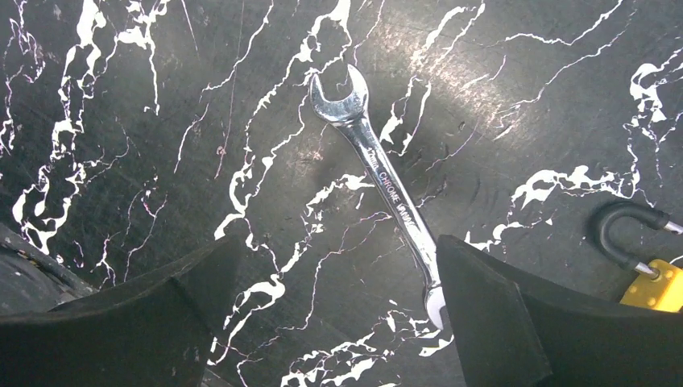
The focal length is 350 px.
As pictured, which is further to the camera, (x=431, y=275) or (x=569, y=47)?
(x=431, y=275)

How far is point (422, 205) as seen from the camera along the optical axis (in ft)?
0.70

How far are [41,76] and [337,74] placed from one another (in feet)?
0.66

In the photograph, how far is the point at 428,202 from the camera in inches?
8.40

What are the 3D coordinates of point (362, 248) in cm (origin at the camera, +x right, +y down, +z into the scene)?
(1.3, 3.4, 22.9)

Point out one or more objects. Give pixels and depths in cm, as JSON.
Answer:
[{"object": "silver wrench", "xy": [385, 184], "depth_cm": 21.3}, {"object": "small yellow padlock", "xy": [654, 284], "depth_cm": 19.0}]

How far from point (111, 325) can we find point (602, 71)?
23.1cm

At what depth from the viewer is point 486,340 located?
0.327 feet

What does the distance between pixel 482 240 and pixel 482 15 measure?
0.13 meters

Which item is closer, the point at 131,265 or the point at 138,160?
the point at 138,160

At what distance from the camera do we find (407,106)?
7.87 inches

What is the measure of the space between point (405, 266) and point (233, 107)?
14.9 centimetres

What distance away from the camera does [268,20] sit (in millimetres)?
199

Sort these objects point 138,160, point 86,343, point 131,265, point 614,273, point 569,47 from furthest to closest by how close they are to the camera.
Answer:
point 131,265, point 138,160, point 614,273, point 569,47, point 86,343

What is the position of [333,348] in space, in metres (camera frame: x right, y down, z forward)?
(-0.007, 0.111, 0.255)

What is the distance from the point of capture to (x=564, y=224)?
0.20 metres

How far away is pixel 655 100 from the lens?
17.9 centimetres

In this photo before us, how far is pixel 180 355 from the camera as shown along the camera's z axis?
96 millimetres
